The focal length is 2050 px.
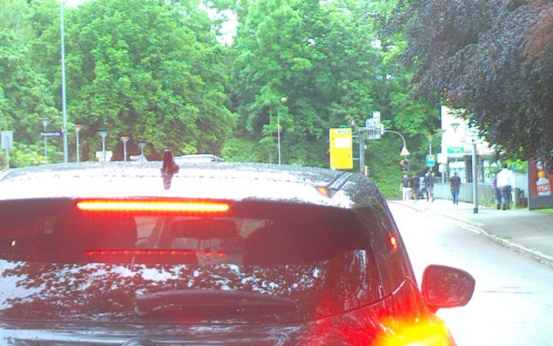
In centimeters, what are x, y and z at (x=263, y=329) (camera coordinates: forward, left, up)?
(515, 3, -39)

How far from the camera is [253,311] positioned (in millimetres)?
5177

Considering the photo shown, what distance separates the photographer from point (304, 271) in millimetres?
5464

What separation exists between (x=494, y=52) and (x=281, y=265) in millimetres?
51277

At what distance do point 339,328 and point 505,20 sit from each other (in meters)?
53.7

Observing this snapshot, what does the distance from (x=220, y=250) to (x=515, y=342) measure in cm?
1551

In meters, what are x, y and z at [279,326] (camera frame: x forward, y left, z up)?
(5.14, -0.01, -0.38)

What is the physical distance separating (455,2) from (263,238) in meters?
52.8

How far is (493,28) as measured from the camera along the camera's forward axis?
207ft

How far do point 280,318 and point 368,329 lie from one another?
0.23 meters

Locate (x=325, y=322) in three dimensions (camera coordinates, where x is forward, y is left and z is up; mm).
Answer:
(5143, -122, -374)

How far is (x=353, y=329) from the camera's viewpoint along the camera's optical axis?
518cm

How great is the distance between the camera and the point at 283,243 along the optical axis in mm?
5182

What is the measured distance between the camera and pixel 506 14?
191 ft

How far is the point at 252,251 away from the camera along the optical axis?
5.16 meters

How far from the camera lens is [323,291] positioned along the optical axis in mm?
5158

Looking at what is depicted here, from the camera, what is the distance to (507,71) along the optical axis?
2130 inches
